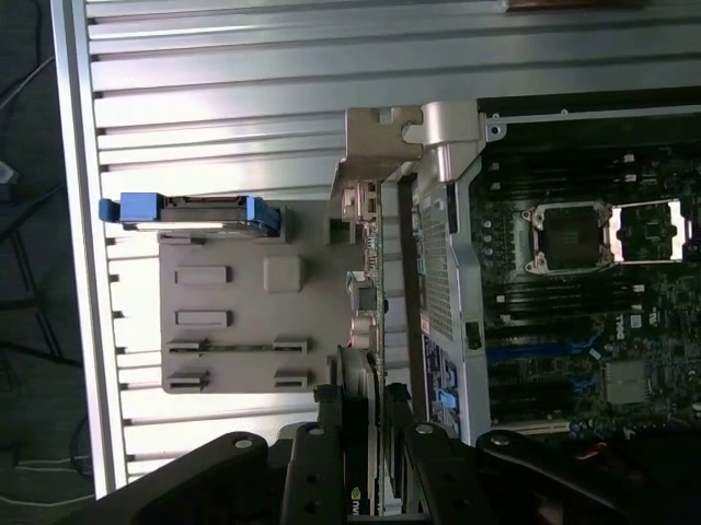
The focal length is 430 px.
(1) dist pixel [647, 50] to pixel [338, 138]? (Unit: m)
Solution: 0.36 meters
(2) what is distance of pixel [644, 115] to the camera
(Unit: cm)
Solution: 31 centimeters
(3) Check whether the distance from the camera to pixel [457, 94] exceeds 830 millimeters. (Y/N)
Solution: N
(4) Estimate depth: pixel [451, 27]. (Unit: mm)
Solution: 470 millimeters
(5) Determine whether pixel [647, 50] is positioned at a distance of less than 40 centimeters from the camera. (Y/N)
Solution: N
